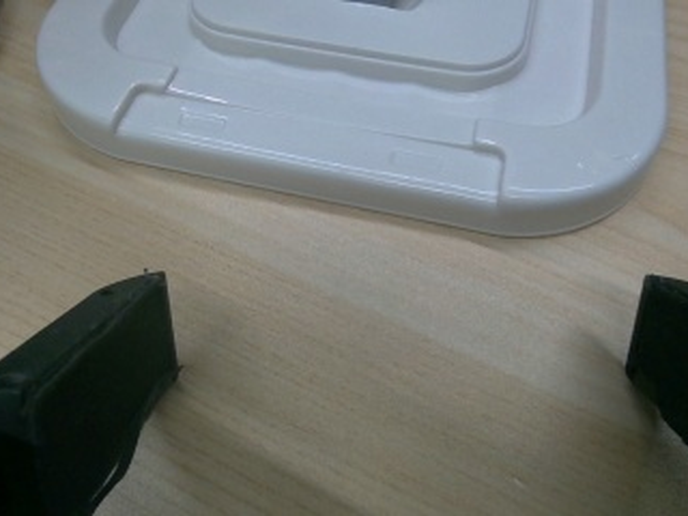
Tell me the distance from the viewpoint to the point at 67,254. 11.2 cm
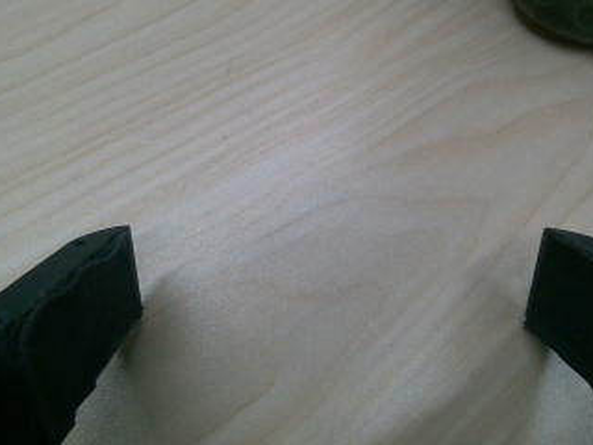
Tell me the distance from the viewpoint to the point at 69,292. 6.5 cm
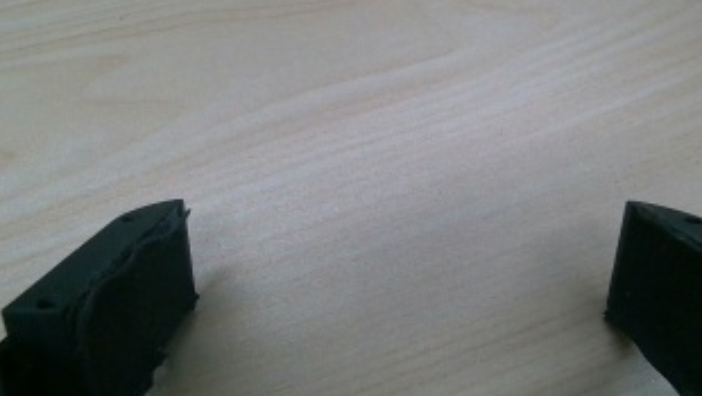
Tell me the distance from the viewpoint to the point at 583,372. 9.4 cm
